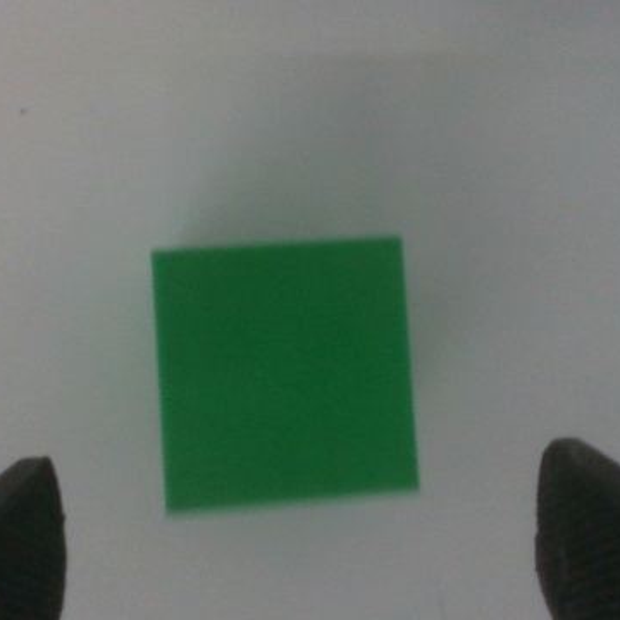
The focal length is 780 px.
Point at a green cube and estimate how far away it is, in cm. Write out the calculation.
Position in the image: (283, 372)
Edges: (276, 242), (292, 502)
Span in the image = √((292 − 276)² + (502 − 242)²) = 260 px
Real span ≈ 5.3 cm
Distance from the camera = focal length × real span / span in the image = 780 × 5.3 / 260 = 15.9 cm
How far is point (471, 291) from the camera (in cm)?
20.7
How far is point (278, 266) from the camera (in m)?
0.158
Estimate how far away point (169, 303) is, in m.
0.154
